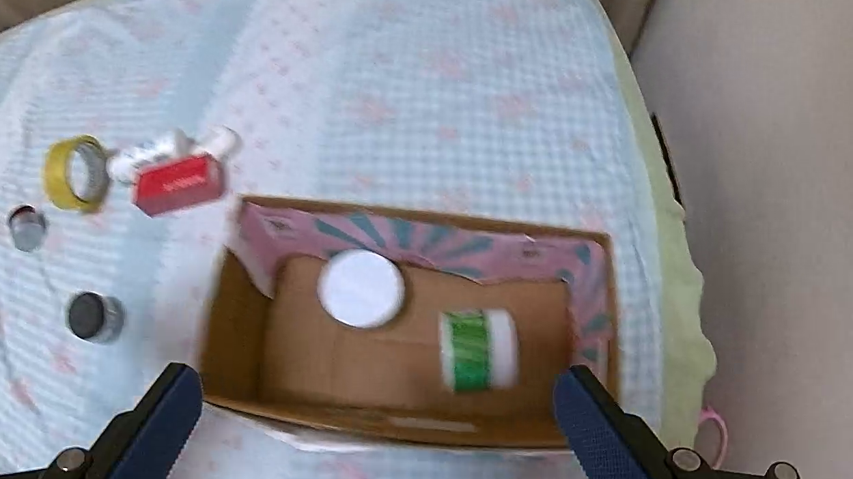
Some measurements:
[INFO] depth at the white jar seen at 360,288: 352 millimetres
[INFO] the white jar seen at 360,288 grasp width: 75 millimetres
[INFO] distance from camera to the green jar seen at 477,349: 304 millimetres
